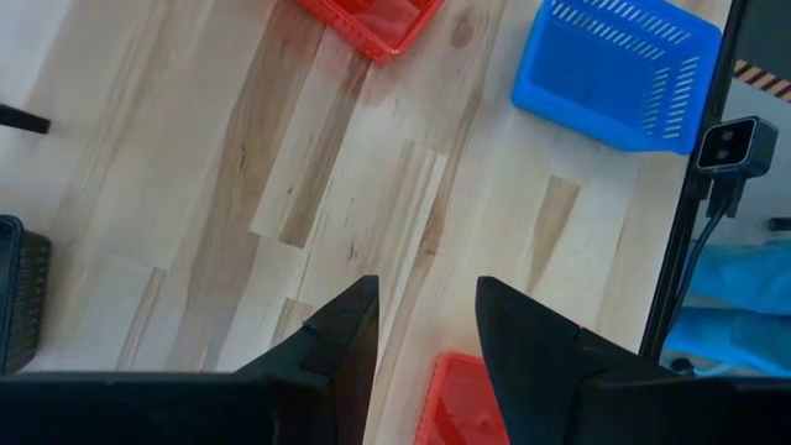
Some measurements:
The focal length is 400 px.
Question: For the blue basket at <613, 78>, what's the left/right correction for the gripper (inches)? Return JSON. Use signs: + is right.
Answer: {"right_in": 7.6}

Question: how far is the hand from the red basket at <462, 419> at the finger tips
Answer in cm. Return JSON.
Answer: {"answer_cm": 26.9}

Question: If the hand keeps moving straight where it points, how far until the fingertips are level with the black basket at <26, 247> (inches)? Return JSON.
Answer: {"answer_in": 5.3}

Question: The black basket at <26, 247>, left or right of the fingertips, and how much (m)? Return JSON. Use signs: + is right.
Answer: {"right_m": -0.247}

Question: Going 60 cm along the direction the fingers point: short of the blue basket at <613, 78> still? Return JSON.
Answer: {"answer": false}

